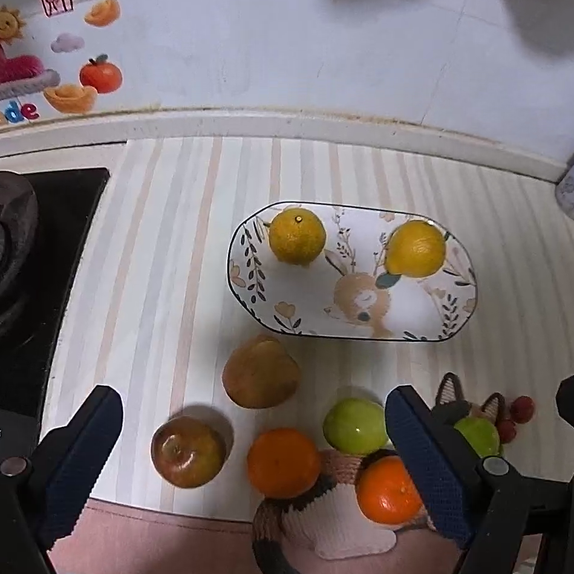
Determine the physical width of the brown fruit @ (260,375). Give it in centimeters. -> 6.2 cm
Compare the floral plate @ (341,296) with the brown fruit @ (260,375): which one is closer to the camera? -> the brown fruit
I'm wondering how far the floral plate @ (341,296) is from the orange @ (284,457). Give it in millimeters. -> 177 mm
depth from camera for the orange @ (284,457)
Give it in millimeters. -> 277 mm
